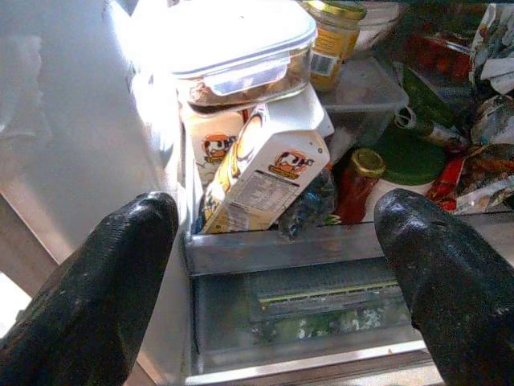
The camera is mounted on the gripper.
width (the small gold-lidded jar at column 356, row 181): 3.9 centimeters
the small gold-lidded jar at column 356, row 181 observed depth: 36.6 centimeters
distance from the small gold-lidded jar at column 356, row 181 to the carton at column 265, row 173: 11.3 centimeters
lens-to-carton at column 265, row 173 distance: 32.0 centimeters
